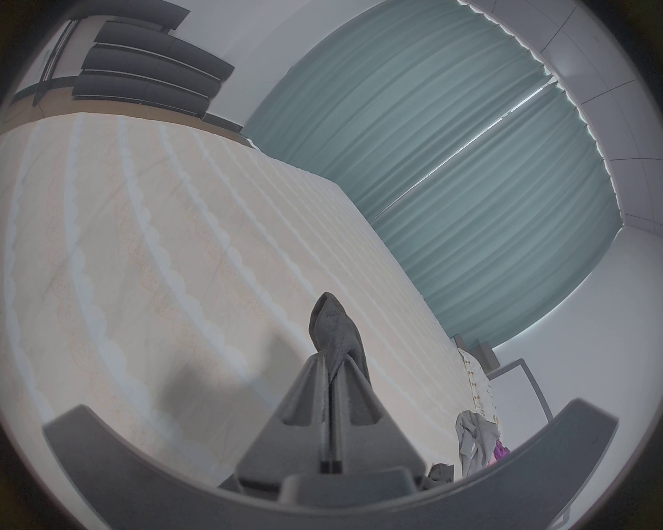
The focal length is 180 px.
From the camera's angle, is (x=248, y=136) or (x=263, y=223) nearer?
(x=263, y=223)

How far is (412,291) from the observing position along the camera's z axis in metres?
0.915

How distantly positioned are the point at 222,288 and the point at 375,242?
0.798 meters

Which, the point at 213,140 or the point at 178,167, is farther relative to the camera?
the point at 213,140

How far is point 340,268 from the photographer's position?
39.4 centimetres

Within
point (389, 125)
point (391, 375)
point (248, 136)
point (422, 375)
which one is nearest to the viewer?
point (391, 375)

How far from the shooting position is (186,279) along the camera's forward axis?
5.35 inches

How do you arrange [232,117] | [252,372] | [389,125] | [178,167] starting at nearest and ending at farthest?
[252,372], [178,167], [389,125], [232,117]

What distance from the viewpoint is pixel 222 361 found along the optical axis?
0.122m

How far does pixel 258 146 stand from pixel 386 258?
5.610 ft

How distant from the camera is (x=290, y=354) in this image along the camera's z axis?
176 millimetres

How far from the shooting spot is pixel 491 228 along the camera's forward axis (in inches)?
41.76

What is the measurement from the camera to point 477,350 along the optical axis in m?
1.301

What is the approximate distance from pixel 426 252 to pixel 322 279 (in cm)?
125.3

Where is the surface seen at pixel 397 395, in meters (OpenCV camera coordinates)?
(0.119, 0.234, 0.263)

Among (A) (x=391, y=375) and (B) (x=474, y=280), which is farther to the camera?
(B) (x=474, y=280)

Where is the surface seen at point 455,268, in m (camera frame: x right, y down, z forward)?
(0.989, 0.029, 1.242)

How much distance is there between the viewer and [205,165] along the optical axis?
0.784 ft

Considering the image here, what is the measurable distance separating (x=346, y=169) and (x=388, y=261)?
0.907 m

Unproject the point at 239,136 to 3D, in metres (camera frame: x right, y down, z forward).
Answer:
(-0.929, -1.301, 1.451)

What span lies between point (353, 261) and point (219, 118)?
1.919m

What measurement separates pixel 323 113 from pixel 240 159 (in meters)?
1.405

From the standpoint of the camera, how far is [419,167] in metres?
1.139
